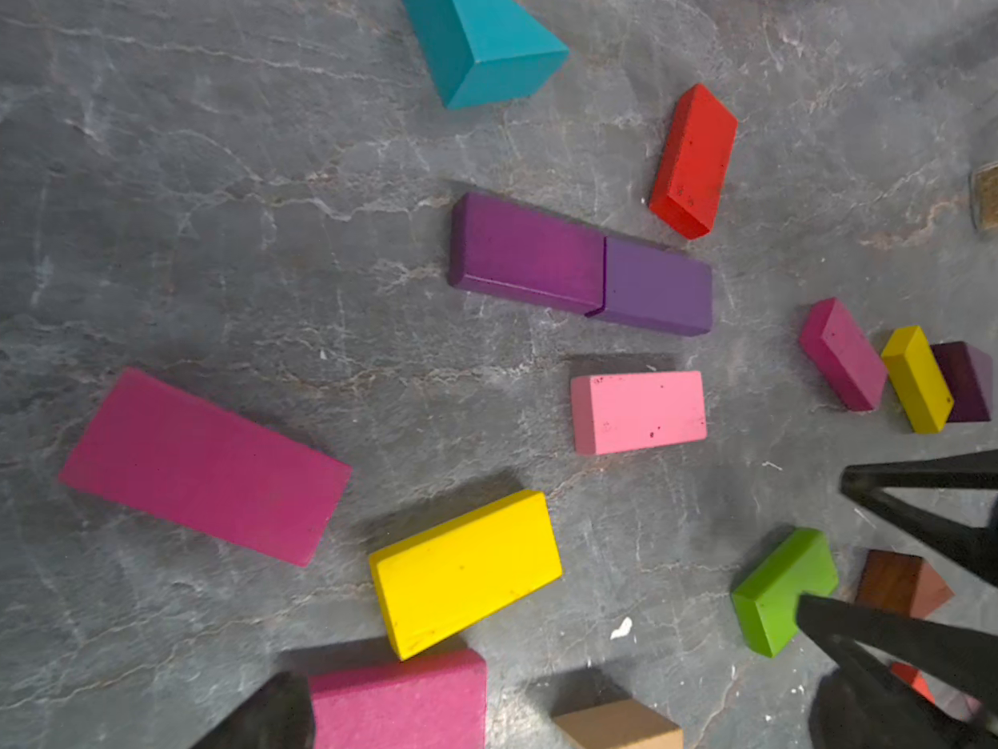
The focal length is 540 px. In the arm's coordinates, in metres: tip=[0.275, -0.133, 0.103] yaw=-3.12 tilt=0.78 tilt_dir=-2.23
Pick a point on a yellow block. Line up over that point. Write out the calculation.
Yellow block: pixel (465, 569)
Going straight down, the gripper lands at: (415, 591)
Offset right in the image ≈ 0.016 m
Offset up in the image ≈ 0.005 m
Image right, in the arm's axes = (cos(yaw), sin(yaw)) = (cos(-3.12), sin(-3.12)) = (-1.000, -0.022)
Image up, in the arm's axes = (-sin(yaw), cos(yaw)) = (0.022, -1.000)
Move = offset right × image right + offset up × image up = 0.016 × (-1.000, -0.022) + 0.005 × (0.022, -1.000) = (-0.016, -0.005) m
Target = tip + move = (0.275, -0.133) + (-0.016, -0.005) = (0.259, -0.138) m
Length of the move = √((-0.016)² + (-0.005)²) = 0.017 m
Lined up already (within 0.02 m)? 0.017 < 0.02, so yes
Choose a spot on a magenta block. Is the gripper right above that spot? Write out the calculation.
Magenta block: pixel (166, 455)
Going straight down, the gripper lands at: (415, 591)
Offset right in the image ≈ -0.065 m
Offset up in the image ≈ 0.039 m
Image right, in the arm's axes = (cos(yaw), sin(yaw)) = (cos(-3.12), sin(-3.12)) = (-1.000, -0.022)
Image up, in the arm's axes = (-sin(yaw), cos(yaw)) = (0.022, -1.000)
Move = offset right × image right + offset up × image up = -0.065 × (-1.000, -0.022) + 0.039 × (0.022, -1.000) = (0.066, -0.038) m
Target = tip + move = (0.275, -0.133) + (0.066, -0.038) = (0.341, -0.171) m
Length of the move = √(0.066² + (-0.038)²) = 0.076 m
Lined up (within 0.02 m)? 0.076 ≥ 0.02, so no
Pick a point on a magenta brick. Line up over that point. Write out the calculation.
Magenta brick: pixel (832, 338)
Going straight down, the gripper lands at: (415, 591)
Offset right in the image ≈ 0.224 m
Offset up in the image ≈ 0.096 m
Image right, in the arm's axes = (cos(yaw), sin(yaw)) = (cos(-3.12), sin(-3.12)) = (-1.000, -0.022)
Image up, in the arm's axes = (-sin(yaw), cos(yaw)) = (0.022, -1.000)
Move = offset right × image right + offset up × image up = 0.224 × (-1.000, -0.022) + 0.096 × (0.022, -1.000) = (-0.222, -0.101) m
Target = tip + move = (0.275, -0.133) + (-0.222, -0.101) = (0.053, -0.234) m
Length of the move = √((-0.222)² + (-0.101)²) = 0.244 m
Lined up already (within 0.02 m)? 0.244 ≥ 0.02, so no
